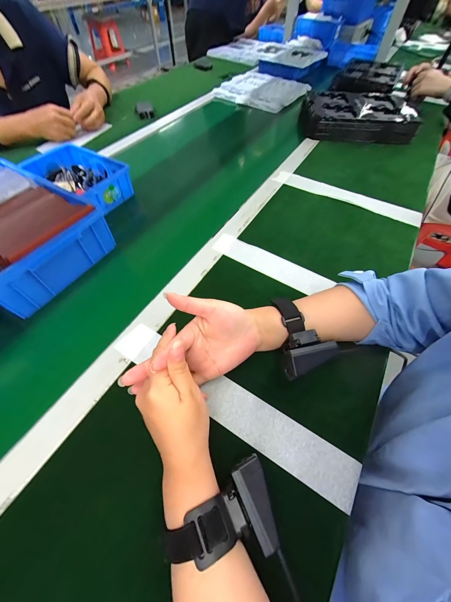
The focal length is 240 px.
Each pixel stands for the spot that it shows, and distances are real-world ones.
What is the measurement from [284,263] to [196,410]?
29.5 cm

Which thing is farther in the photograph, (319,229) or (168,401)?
(319,229)

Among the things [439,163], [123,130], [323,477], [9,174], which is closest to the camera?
[323,477]

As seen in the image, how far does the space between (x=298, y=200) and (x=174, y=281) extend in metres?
0.340

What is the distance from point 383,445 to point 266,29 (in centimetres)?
170.8

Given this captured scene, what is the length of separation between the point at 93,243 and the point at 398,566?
1.698 ft

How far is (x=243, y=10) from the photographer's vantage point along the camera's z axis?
109.9 cm

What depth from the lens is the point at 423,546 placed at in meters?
0.178

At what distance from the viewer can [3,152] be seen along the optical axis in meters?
0.642

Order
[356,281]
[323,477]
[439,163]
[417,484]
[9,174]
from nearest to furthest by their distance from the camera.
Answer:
[417,484]
[323,477]
[356,281]
[9,174]
[439,163]

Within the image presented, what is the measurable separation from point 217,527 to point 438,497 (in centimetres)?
17.7

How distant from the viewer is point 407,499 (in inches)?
8.28

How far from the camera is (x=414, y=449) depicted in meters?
0.221

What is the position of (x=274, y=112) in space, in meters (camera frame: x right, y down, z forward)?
(0.165, -0.639, 0.807)

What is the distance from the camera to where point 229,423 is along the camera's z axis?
0.287 meters

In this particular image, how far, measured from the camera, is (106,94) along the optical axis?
77.4 centimetres

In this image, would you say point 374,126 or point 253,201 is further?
point 374,126

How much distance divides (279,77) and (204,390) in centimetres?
118.0

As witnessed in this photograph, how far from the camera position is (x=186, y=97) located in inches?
41.05

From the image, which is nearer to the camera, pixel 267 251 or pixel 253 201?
pixel 267 251

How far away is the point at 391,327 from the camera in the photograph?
29.2 cm

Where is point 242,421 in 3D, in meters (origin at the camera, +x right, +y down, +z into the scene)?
(0.021, 0.146, 0.289)

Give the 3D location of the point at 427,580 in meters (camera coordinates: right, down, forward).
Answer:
(0.138, 0.191, 0.163)
